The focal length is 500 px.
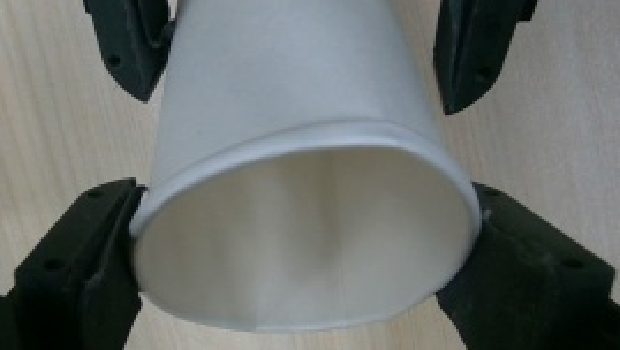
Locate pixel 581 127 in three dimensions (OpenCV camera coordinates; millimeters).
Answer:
(92, -16, 182)

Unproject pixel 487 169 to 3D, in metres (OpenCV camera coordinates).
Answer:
(0.062, -0.002, 0.186)

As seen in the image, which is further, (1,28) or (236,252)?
(1,28)

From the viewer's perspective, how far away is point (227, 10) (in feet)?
0.253

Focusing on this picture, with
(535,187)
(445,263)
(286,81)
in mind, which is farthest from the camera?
(535,187)

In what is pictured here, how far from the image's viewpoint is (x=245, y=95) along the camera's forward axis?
0.062m

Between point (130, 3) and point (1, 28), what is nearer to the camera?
point (130, 3)

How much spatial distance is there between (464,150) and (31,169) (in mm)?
172

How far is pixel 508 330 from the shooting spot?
2.89 inches

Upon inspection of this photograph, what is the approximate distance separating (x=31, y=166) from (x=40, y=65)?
4.2cm

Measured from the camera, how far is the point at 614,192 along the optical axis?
185 mm

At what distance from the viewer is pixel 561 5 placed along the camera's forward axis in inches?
7.00

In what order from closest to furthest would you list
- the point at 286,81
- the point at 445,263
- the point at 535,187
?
the point at 286,81, the point at 445,263, the point at 535,187

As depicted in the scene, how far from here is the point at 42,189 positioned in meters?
0.198

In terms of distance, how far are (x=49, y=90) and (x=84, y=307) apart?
160mm

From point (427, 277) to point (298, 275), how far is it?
0.071 feet

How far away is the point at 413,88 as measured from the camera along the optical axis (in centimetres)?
7.2

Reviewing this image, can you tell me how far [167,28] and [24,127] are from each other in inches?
4.54

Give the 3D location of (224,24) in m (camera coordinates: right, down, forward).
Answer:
(-0.013, -0.023, 0.075)

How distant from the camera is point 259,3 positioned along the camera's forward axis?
7.5cm

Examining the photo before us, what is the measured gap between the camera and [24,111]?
7.64 inches

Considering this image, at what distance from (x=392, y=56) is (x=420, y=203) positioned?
23 millimetres

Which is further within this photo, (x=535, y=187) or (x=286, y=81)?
(x=535, y=187)
